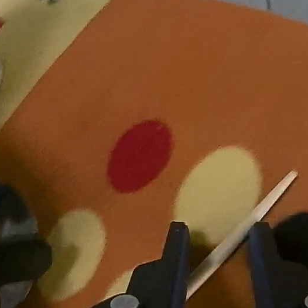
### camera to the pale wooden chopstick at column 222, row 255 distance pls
About 5.0in.

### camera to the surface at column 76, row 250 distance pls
About 5.8in.

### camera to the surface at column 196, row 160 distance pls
About 5.9in.

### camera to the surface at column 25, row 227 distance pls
About 5.4in.

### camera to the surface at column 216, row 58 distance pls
About 6.8in.

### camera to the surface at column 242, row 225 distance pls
About 5.1in.

